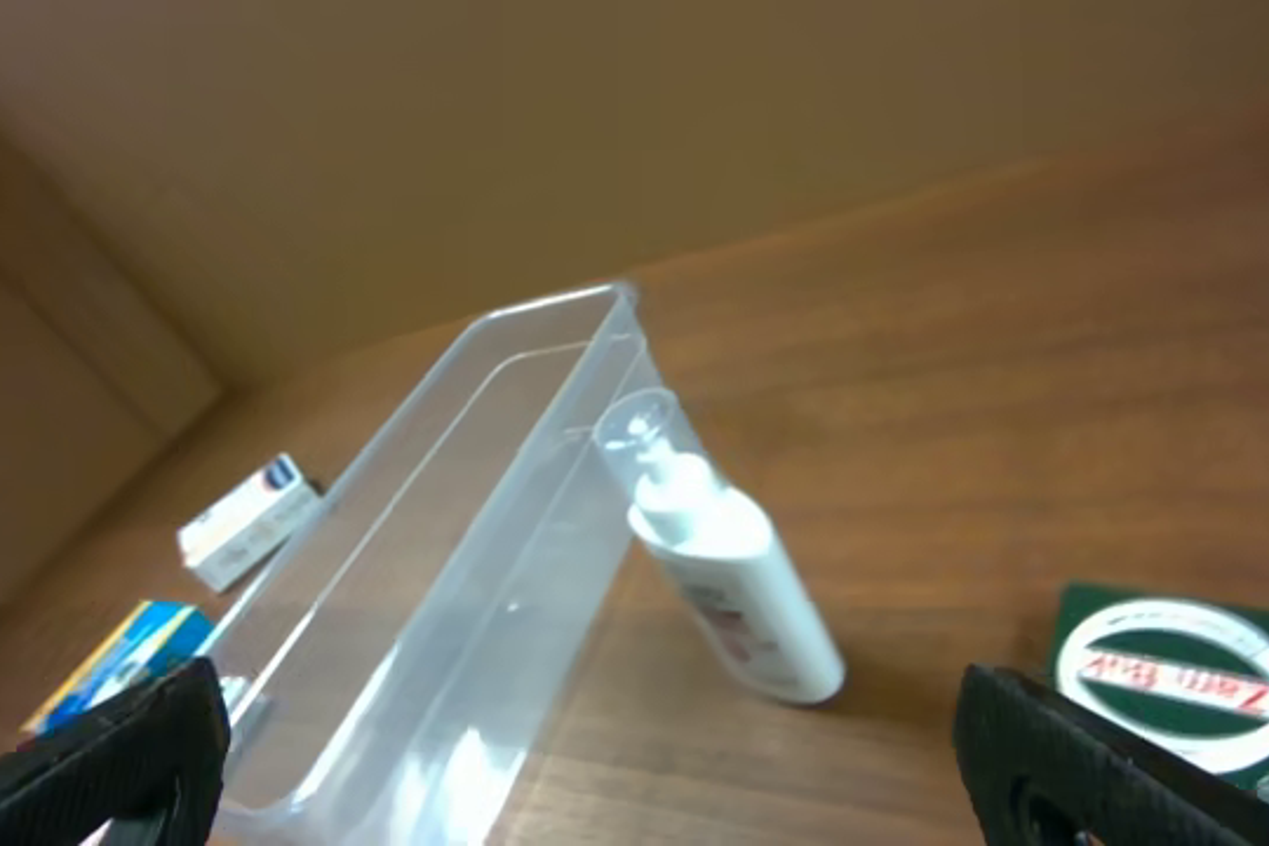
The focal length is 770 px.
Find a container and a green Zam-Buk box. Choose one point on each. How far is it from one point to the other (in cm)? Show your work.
Container: at (400, 654), depth ≈ 27.5 cm
Green Zam-Buk box: at (1194, 670), depth ≈ 22.0 cm
Offset in the image plane ≈ 24.7 cm
Depth offset = 27.5 - 22.0 = 5.5 cm
Total distance = √(offset in the image plane² + depth offset²) = √(24.7² + 5.5²) = 25.3 cm
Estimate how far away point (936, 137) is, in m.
0.543
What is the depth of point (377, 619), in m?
0.409
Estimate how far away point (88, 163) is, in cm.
85.3
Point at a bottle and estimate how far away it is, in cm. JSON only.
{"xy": [703, 527], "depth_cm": 25.0}
